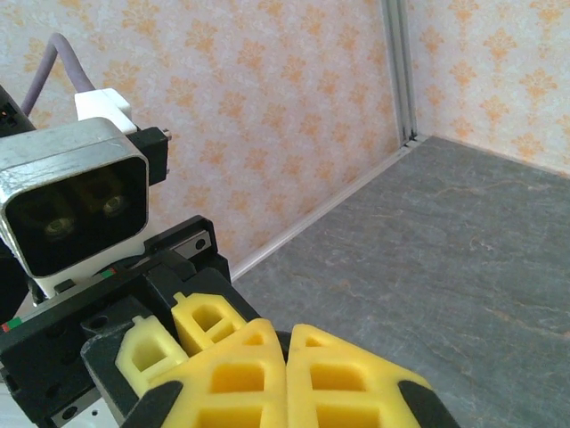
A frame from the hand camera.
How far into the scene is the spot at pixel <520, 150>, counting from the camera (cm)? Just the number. 68.6
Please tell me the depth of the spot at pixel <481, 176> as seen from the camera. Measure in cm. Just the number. 69.6
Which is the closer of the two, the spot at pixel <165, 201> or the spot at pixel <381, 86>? spot at pixel <165, 201>
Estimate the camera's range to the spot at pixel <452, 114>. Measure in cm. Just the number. 77.5
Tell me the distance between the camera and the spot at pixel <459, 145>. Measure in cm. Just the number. 79.0
